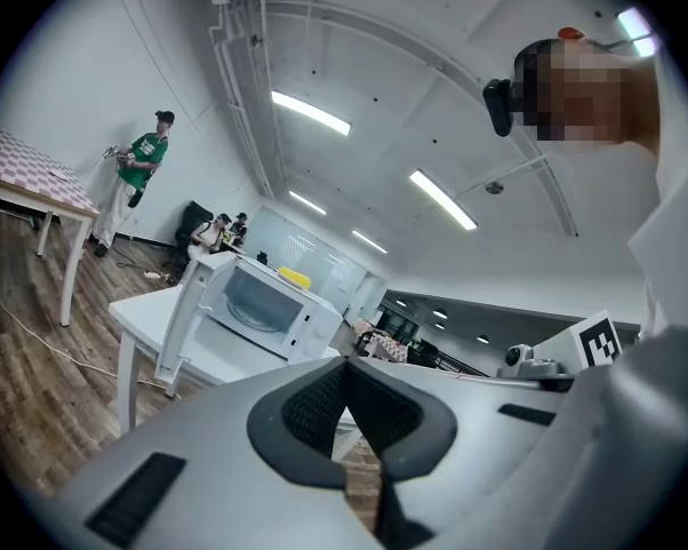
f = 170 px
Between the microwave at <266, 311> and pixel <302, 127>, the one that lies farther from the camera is pixel <302, 127>.
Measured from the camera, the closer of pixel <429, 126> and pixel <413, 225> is pixel <429, 126>.
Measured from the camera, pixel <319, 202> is 18 ft away.
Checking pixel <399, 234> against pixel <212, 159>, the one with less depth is pixel <212, 159>.
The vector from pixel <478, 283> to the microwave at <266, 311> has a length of 12 ft.
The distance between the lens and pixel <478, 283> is 10 ft.
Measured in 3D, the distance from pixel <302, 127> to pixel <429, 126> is 9 ft.
